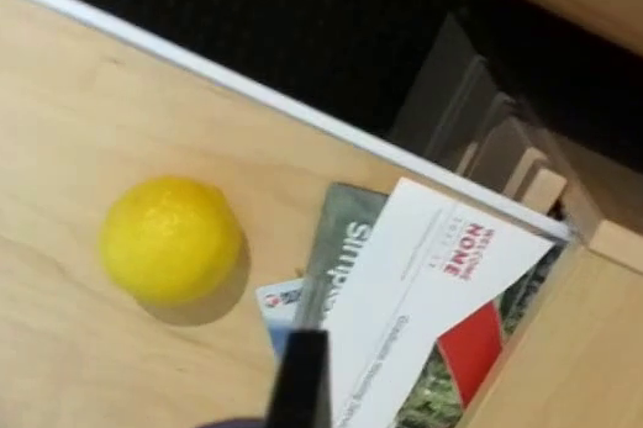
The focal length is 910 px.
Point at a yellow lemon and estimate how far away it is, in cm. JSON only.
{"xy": [173, 243], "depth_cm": 46.0}
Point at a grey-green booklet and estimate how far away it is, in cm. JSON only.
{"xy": [347, 230], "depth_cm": 51.6}
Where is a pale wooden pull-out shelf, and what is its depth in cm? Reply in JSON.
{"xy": [19, 216], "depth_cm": 51.0}
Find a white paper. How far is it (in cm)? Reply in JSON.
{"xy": [400, 305], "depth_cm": 53.6}
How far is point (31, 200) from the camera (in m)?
0.507
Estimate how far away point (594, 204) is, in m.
0.504
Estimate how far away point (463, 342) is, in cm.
54.6
